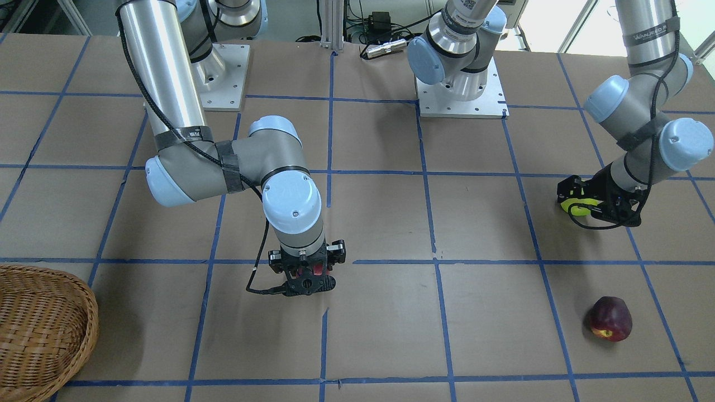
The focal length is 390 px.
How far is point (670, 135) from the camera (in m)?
0.604
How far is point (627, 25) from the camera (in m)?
0.682
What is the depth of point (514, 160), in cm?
101.6
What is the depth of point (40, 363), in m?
0.712
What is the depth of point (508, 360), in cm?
76.7
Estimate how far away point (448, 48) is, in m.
0.854
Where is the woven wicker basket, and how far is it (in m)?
(49, 319), 0.746 m
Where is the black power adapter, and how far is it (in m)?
(379, 30), 2.256 m
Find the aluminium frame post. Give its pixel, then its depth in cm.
(332, 11), 109.1 cm
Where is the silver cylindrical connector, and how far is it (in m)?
(392, 47), 1.175 m
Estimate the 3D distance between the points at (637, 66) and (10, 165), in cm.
137.2
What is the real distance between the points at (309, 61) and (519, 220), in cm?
74.3
